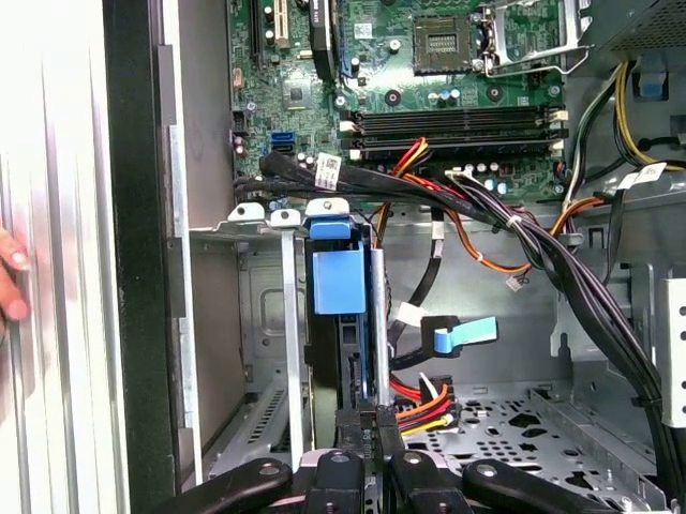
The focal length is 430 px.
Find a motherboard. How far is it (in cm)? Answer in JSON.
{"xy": [348, 79], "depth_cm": 31.3}
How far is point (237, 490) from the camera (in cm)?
9.2
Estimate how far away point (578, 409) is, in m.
0.297
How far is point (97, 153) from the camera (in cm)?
33.7
